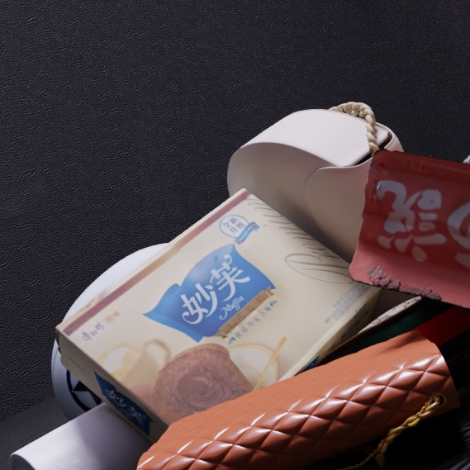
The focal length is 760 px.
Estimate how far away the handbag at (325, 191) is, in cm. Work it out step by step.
Opposite edges: (229, 159), (360, 234)
Physical span ≈ 13.6 cm
Span in the image = √((360 − 229)² + (234 − 159)²) = 151 px
Depth = focal length × physical span ÷ span in the image = 760 × 13.6 ÷ 151 = 68.5 cm
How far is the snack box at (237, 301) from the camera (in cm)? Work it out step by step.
Opposite edges: (106, 403), (321, 245)
Physical span ≈ 20.9 cm
Span in the image = √((321 − 106)² + (403 − 245)²) = 267 px
Depth = focal length × physical span ÷ span in the image = 760 × 20.9 ÷ 267 = 59.5 cm
